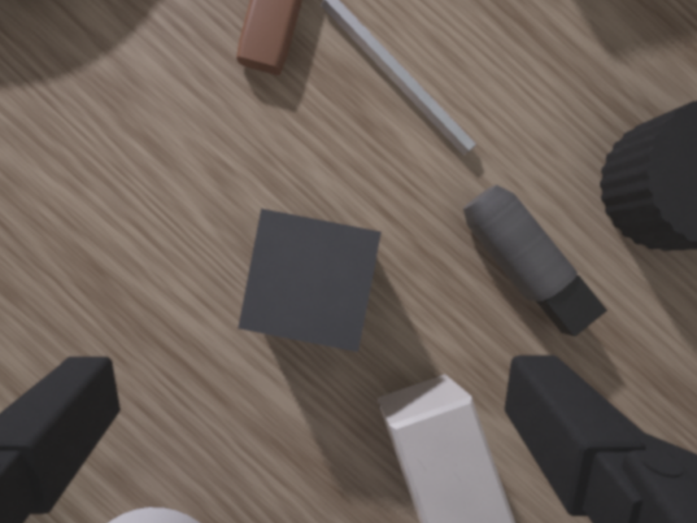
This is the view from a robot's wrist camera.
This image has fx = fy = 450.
<question>I need the approach-axis distance from the fingertips to the cube at [309, 279]. (Unit: inches) Format: JSON</question>
<answer>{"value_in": 1.6}</answer>
<question>How far does the hand need to go straight ahead to be even with the cap in inches? Format: JSON</question>
<answer>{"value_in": 2.5}</answer>
<question>To get the tool pointing straight at the driver bit, which way do I go and by how much in inches? Format: JSON Use signs: + is right and down.</question>
<answer>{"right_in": 1.2, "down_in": -2.8}</answer>
<question>Along the line the hand is pointing, how far ahead of the fingertips does the plug at [273, 12] lie in inches? Format: JSON</question>
<answer>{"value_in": 3.8}</answer>
<question>The gripper tips — how far from the plug at [532, 260] in inches? Format: JSON</question>
<answer>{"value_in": 3.8}</answer>
